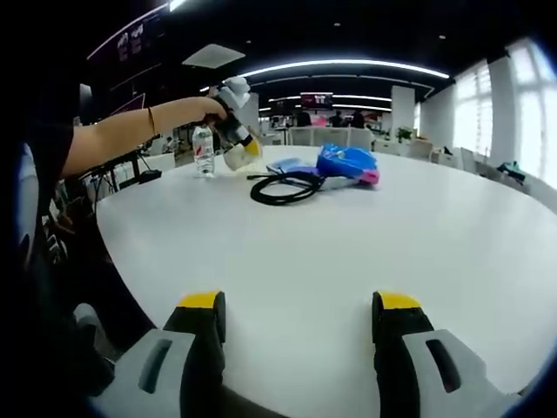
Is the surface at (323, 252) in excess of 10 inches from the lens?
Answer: No.
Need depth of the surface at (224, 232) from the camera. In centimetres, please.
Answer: Looks like 22.0 centimetres.
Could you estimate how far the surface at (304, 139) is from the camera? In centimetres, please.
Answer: The surface at (304, 139) sits about 245.8 centimetres away.
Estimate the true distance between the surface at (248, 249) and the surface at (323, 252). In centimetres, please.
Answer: I'd say 7.8 centimetres.
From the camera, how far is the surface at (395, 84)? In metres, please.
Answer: Close to 4.103 metres.
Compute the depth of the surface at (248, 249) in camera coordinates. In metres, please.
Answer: Its depth is about 0.188 metres.
